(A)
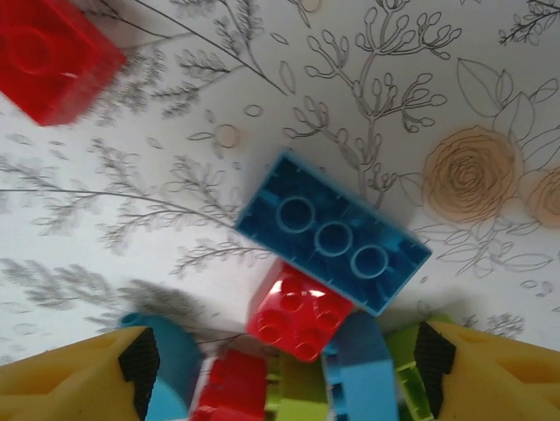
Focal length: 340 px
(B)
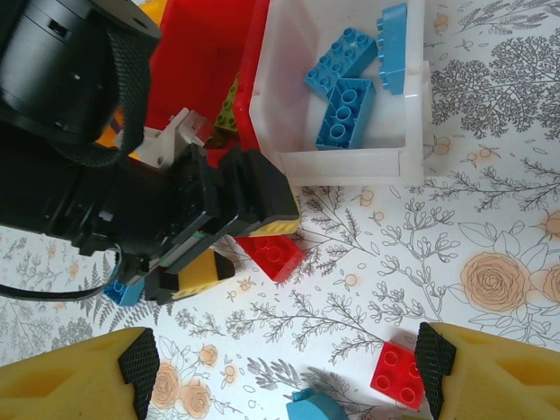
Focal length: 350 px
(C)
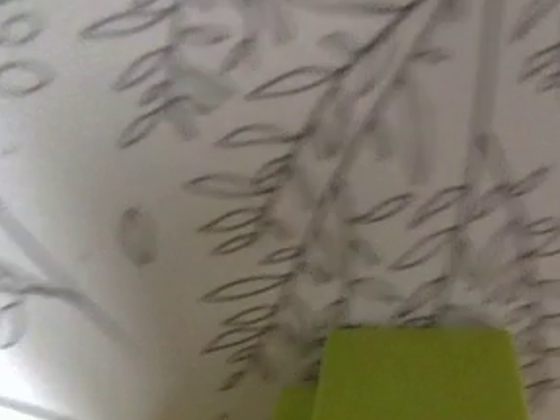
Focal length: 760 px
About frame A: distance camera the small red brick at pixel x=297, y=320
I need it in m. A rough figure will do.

0.13 metres

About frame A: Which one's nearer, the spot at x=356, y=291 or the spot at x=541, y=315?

the spot at x=356, y=291

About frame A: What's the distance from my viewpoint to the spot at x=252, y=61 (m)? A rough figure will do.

0.12 metres

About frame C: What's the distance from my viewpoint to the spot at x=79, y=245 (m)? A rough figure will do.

0.08 metres

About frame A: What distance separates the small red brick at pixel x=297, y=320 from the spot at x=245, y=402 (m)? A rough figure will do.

0.04 metres

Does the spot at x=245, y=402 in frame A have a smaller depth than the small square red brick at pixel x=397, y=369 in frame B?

yes

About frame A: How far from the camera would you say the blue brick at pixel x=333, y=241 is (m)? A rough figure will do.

0.12 metres

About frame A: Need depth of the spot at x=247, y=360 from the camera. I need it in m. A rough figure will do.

0.16 metres

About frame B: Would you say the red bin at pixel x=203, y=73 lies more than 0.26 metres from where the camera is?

yes

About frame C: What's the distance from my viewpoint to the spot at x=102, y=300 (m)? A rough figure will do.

0.08 metres

